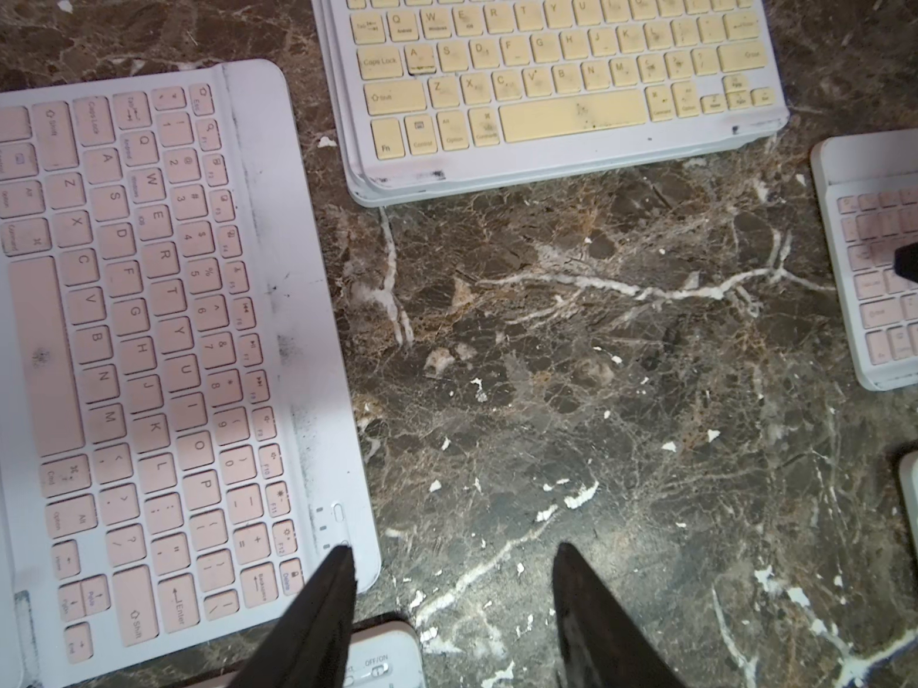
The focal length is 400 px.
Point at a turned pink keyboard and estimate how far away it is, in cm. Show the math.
Pixel: (145, 348)
Edges: (106, 95), (187, 628)
Apparent size = √((187 - 106)² + (628 - 95)²) = 539 px
True size ≈ 23.1 cm
Distance = focal length × true size / apparent size = 400 × 23.1 / 539 = 17.1 cm
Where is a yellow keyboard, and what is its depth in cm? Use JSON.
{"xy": [454, 74], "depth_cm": 20.5}
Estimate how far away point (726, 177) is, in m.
0.24
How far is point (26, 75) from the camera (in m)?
0.18
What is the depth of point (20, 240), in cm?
17.5
